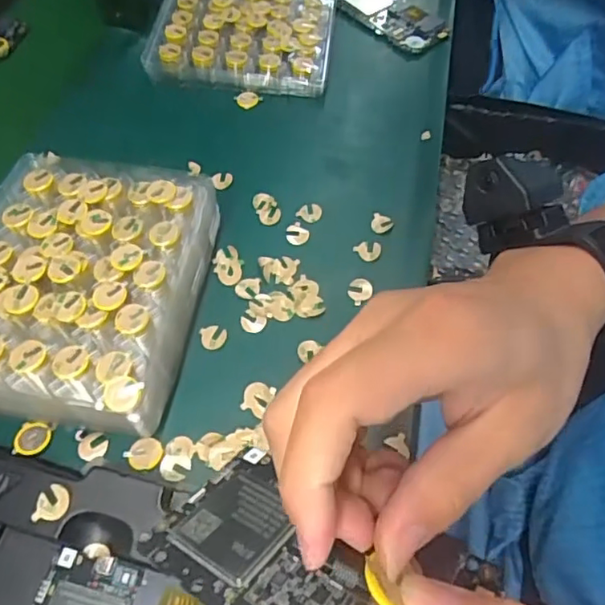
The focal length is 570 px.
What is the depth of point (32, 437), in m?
0.35
